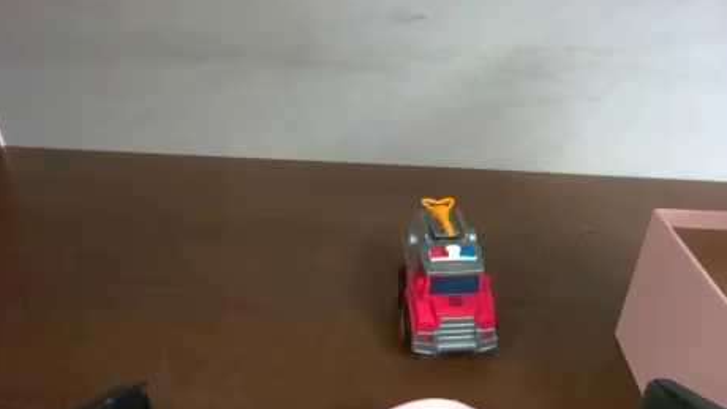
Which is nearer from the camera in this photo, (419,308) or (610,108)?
(419,308)

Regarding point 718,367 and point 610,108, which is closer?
point 718,367

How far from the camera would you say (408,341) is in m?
0.347

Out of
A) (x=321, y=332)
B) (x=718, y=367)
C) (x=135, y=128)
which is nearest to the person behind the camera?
(x=718, y=367)

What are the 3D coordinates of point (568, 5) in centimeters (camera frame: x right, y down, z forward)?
(21.2, -20.6, 52.5)

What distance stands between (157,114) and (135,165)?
0.222 ft

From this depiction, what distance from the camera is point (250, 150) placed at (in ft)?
2.145

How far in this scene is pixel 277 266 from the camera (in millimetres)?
440

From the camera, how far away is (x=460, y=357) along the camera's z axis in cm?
33.7

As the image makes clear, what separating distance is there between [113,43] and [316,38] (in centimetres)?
24.0

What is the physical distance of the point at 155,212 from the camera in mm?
529

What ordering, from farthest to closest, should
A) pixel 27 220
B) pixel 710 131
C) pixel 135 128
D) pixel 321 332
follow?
1. pixel 135 128
2. pixel 710 131
3. pixel 27 220
4. pixel 321 332

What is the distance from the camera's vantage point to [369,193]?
56.3 centimetres

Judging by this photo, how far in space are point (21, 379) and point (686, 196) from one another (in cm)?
62.3

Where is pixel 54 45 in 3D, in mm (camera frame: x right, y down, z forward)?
(-360, -186, 631)

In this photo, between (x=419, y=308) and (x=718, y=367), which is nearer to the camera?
(x=718, y=367)

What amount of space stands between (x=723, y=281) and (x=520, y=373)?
0.146 m

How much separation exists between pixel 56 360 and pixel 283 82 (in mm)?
375

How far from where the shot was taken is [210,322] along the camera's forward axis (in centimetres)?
37.7

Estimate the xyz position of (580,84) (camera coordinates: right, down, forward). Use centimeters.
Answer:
(24.0, -13.3, 55.6)

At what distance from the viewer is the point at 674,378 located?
0.271m

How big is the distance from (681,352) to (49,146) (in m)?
0.738

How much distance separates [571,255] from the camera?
445 mm
